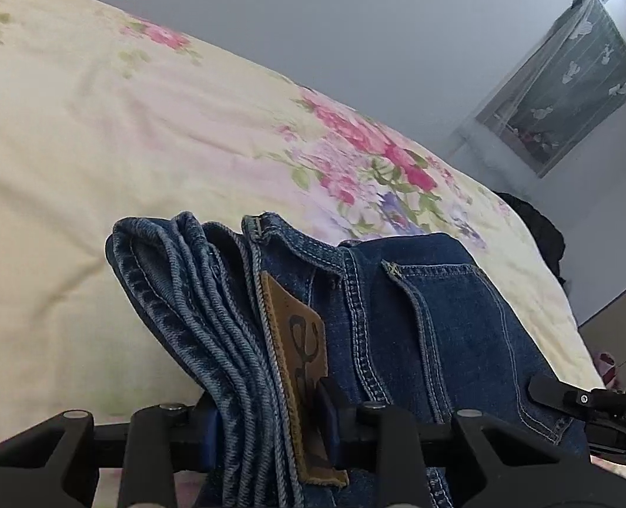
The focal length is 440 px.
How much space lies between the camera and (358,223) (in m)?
0.509

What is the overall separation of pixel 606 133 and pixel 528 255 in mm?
2181

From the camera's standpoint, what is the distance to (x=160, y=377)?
0.249 metres

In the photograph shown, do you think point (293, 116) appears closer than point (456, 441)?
No

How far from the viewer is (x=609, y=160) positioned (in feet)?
8.109

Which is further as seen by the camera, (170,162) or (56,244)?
(170,162)

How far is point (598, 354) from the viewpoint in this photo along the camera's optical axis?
7.991 ft

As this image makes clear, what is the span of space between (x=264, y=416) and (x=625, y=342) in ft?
10.269

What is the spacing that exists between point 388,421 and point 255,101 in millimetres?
527

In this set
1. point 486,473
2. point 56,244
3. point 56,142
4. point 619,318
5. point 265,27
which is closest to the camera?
point 486,473

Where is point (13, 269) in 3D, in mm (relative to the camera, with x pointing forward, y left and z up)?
(223, 182, -7)

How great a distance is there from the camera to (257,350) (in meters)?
0.127

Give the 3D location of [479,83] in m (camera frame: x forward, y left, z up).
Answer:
(1.946, -0.834, 0.847)

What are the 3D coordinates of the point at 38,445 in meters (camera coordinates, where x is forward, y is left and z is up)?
(0.073, 0.058, -0.040)

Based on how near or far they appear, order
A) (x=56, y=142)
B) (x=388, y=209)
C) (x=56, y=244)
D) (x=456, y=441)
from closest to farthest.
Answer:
(x=456, y=441)
(x=56, y=244)
(x=56, y=142)
(x=388, y=209)

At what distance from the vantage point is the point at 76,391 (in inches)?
8.19

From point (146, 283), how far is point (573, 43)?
247.0 centimetres

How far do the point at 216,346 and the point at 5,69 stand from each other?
1.263ft

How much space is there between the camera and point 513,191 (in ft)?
8.398

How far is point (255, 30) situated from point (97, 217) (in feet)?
4.974

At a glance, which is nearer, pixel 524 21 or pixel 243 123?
pixel 243 123

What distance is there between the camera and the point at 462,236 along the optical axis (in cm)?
67.5

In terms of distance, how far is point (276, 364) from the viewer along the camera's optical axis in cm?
12.8
